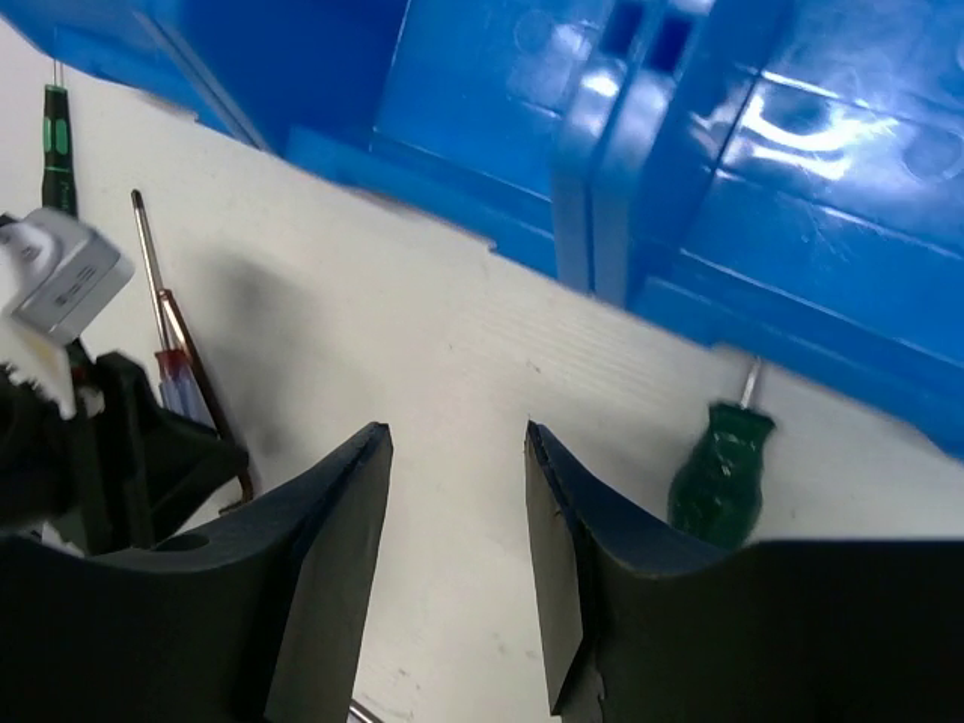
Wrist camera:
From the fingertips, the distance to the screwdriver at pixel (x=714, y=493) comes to twelve centimetres.
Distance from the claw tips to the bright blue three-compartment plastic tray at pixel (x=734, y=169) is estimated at fifteen centimetres.
